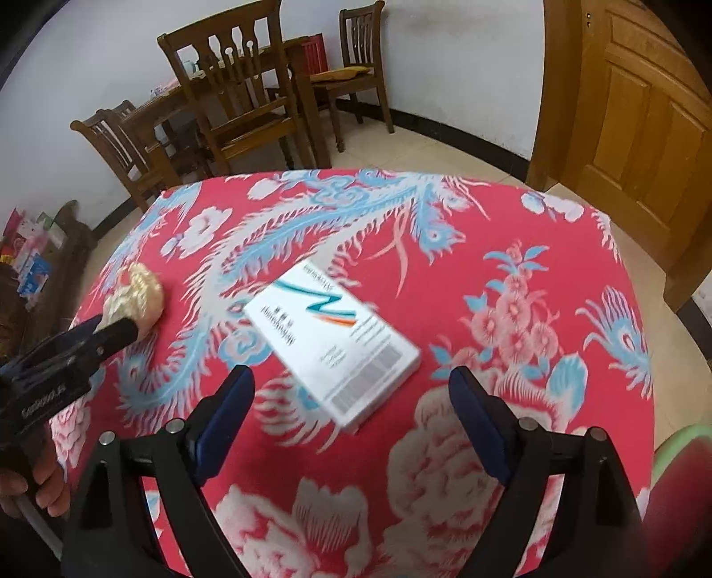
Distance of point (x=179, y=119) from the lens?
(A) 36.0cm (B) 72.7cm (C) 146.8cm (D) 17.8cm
C
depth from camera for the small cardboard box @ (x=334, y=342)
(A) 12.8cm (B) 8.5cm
A
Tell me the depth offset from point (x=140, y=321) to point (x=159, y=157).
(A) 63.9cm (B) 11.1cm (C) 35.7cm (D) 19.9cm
A
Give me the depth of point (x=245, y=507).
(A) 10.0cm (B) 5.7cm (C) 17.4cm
A
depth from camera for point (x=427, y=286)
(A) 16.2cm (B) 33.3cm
A
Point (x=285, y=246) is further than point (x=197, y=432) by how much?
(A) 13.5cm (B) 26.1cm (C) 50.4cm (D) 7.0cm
A
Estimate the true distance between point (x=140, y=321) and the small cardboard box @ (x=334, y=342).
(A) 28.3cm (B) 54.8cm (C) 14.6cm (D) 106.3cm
C
